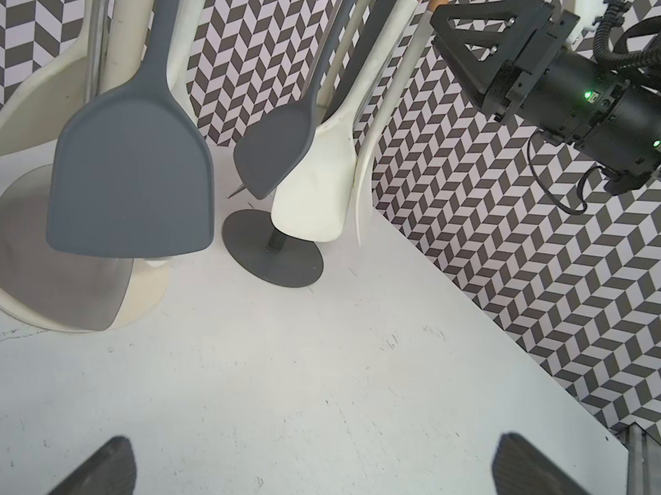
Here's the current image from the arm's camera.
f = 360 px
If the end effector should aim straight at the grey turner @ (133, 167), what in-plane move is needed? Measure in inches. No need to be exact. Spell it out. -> left four inches, up one inch
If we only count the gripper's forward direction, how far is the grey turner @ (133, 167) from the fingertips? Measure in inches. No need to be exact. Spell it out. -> six inches
